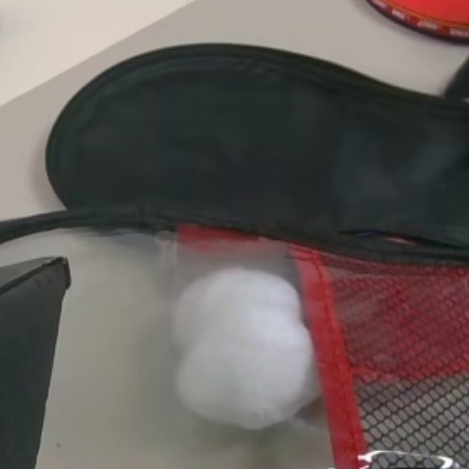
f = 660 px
How wide do my fingers need to spread to hold the white pom-pom @ <244, 374>?
A: 0.032 m
B: 0.016 m
C: 0.022 m
D: 0.045 m
Answer:
D: 0.045 m
How far is the white pom-pom @ <244, 374> from where the picture was taken?
A: 0.113 m
B: 0.226 m
Answer:
B: 0.226 m
